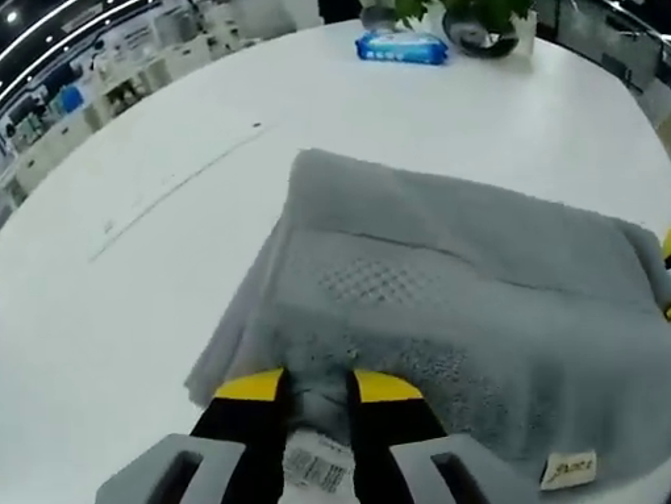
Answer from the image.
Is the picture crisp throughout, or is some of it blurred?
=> Some of it is blurred
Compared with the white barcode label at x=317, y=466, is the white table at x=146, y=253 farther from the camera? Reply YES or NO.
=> YES
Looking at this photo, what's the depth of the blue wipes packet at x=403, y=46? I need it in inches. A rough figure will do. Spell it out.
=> fifteen inches
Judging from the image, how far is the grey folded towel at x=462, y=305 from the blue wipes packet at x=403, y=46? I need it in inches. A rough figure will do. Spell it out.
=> eighteen inches
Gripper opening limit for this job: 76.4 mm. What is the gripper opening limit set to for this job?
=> 76.4 mm
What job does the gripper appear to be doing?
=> Folding or handling a towel
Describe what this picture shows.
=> A gripper with black and yellow fingers is at a grey folded towel on a white table, with a blue packet and a plant toward the back.
